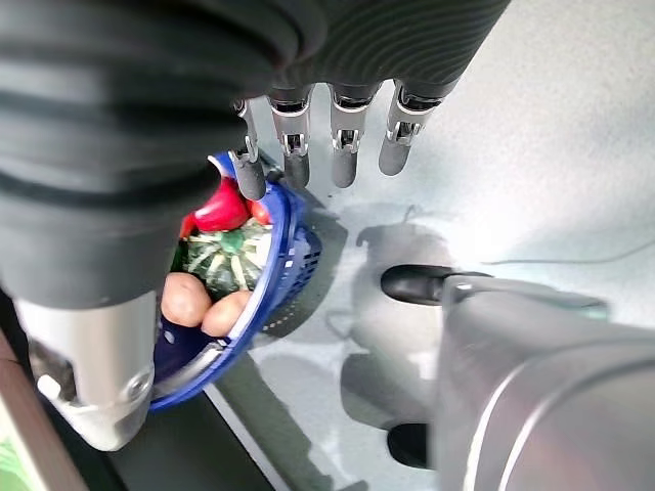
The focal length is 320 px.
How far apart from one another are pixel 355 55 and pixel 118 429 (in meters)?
0.096

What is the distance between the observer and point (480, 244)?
0.552 meters

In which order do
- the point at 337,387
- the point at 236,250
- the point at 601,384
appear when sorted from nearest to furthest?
the point at 601,384
the point at 236,250
the point at 337,387

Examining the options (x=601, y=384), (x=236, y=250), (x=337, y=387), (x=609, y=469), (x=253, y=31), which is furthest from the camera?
(x=337, y=387)

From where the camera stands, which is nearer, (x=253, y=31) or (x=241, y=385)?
(x=253, y=31)

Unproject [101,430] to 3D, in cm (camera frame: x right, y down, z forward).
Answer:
(-4.4, 3.5, 6.8)

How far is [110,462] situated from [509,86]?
73.7 centimetres

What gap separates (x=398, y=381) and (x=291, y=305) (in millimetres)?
246

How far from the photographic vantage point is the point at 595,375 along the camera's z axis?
14.7 cm

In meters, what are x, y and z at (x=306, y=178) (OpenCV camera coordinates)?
(-0.003, -0.046, 0.180)

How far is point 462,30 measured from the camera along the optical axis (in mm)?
68

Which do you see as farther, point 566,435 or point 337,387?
point 337,387

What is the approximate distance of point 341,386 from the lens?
63.1 cm

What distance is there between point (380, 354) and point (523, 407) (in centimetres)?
46.4

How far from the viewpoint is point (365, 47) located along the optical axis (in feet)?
0.223

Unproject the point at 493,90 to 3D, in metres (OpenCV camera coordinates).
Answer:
(0.298, -0.278, 0.530)

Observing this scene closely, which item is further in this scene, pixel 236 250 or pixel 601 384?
pixel 236 250

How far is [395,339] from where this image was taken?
1.966 feet

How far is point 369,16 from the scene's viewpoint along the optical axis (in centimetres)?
6.0

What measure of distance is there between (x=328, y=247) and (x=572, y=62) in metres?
0.482

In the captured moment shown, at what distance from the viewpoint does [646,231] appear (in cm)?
49.5

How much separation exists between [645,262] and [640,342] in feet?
1.588

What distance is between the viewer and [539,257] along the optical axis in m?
0.534
